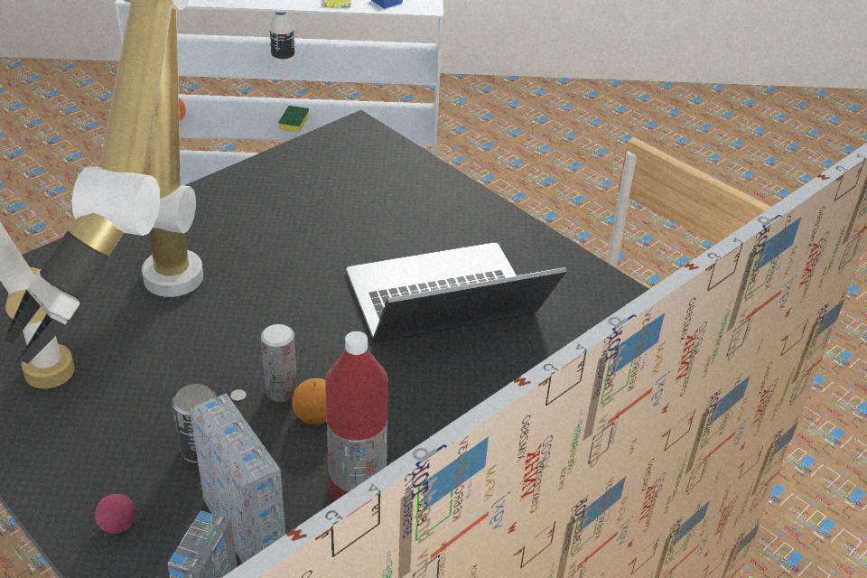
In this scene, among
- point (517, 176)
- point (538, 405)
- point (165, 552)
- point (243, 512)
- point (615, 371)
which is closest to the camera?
point (538, 405)

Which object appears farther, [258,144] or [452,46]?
[452,46]

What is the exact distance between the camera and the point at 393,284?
2.010 metres

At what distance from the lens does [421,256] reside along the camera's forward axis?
6.809ft

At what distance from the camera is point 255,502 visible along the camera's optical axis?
1423 millimetres

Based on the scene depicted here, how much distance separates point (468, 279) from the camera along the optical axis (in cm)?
202.7

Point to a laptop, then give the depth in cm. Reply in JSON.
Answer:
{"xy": [449, 301], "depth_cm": 178.9}

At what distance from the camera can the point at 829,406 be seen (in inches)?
122.69

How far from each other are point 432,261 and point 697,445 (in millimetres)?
684

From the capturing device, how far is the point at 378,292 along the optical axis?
6.528ft

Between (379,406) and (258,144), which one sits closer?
(379,406)

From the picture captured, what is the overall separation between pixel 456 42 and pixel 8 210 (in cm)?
188.9

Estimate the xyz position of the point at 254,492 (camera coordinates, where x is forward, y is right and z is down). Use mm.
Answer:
(1410, -236, 268)

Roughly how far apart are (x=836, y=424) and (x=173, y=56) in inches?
86.01

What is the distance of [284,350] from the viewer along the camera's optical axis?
1.707m

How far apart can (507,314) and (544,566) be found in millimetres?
635

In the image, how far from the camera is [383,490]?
0.992 metres

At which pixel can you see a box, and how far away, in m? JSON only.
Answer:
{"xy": [237, 476], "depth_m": 1.400}

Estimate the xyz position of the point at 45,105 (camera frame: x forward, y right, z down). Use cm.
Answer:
(421.4, -152.6, -72.3)
